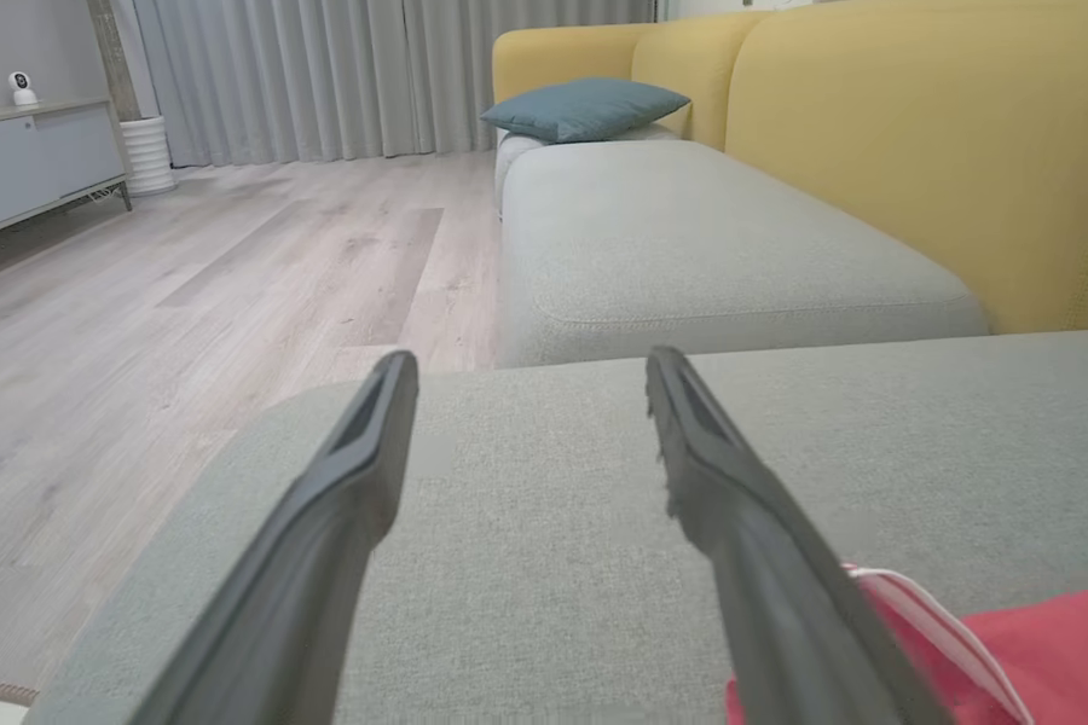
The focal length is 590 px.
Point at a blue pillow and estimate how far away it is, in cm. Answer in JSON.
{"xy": [584, 110], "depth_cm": 167.9}
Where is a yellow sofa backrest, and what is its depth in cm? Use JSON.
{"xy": [1046, 125], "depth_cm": 63.0}
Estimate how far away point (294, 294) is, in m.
1.658
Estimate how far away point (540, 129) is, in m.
1.710
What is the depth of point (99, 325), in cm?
151.5
